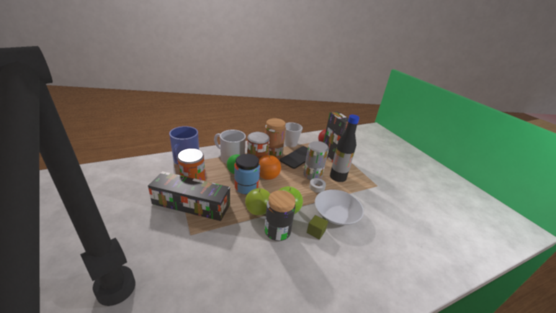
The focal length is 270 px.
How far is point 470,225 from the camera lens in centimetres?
81.2

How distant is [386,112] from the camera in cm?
130.5

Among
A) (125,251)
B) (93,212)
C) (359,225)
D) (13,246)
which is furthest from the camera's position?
(359,225)

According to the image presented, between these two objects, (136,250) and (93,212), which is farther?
(136,250)

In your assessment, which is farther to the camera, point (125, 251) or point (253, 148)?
point (253, 148)

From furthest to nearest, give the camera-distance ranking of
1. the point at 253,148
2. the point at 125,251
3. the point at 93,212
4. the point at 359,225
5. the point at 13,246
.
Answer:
the point at 253,148, the point at 359,225, the point at 125,251, the point at 93,212, the point at 13,246

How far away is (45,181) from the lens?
2.613 feet

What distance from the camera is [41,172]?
0.83 metres

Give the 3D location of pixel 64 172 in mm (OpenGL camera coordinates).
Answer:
(-336, -26, -426)

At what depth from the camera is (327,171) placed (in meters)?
0.97

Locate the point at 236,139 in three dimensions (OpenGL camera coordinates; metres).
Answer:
(-0.151, 0.062, -0.992)

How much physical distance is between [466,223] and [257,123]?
221.4 cm

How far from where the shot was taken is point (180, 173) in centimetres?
78.7

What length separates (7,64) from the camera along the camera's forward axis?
0.36m

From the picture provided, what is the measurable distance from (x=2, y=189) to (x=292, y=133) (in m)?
0.86

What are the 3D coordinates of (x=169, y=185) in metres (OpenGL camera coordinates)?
(-0.291, -0.078, -0.729)

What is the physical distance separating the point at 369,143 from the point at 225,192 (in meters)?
0.72

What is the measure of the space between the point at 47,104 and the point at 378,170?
3.115 feet

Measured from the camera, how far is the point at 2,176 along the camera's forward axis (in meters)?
0.27

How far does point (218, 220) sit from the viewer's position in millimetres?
729

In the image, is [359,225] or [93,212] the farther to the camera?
[359,225]

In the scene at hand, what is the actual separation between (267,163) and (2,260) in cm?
66.1

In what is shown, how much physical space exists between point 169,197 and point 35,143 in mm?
429
